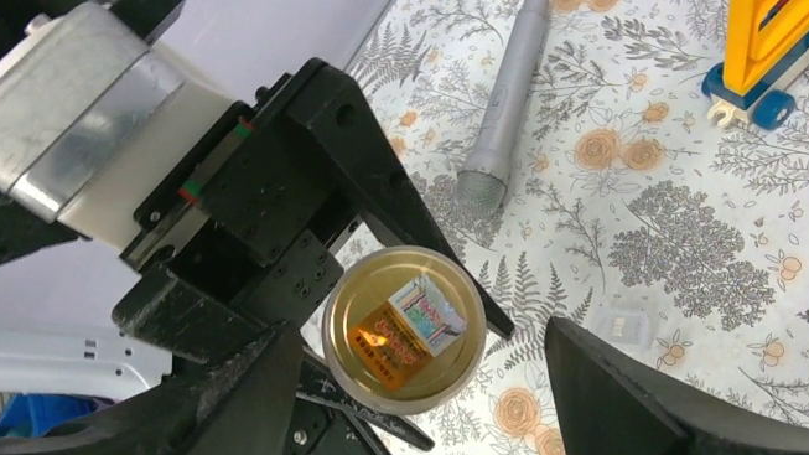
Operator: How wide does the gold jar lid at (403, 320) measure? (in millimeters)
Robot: Looks like 51 mm.
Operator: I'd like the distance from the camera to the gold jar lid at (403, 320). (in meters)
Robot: Estimated at 0.164 m.
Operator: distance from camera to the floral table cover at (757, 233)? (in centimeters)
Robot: That's 38.0 cm.
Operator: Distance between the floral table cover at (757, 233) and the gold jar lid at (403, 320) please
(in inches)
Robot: approx 13.0 in
